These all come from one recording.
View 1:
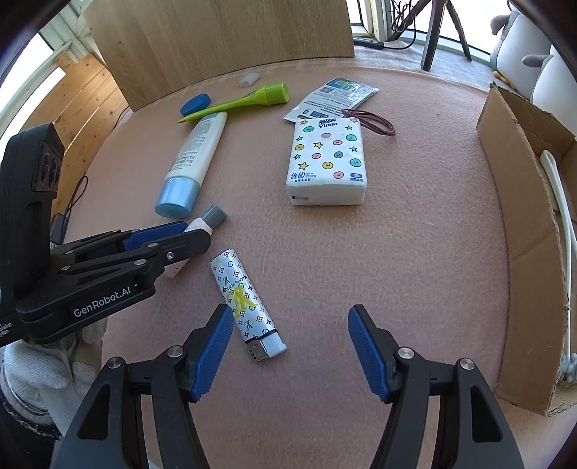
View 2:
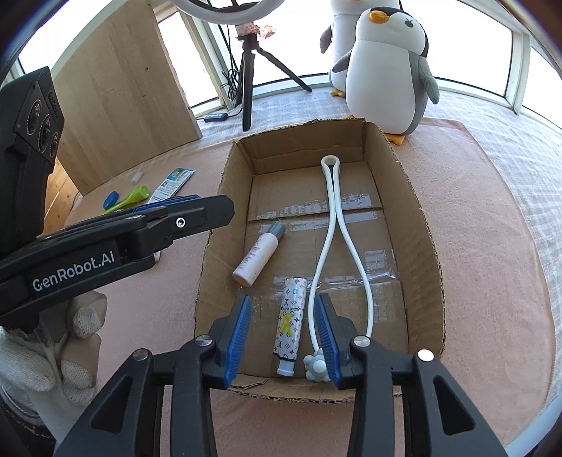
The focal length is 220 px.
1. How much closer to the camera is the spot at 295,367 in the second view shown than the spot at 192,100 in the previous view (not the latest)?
11 cm
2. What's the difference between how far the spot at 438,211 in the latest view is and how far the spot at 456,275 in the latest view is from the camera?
4 cm
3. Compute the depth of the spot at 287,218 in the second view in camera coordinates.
24 cm
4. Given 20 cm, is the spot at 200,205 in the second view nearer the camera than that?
yes
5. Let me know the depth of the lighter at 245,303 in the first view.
14 cm
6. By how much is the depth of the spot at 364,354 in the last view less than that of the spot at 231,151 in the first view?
14 cm
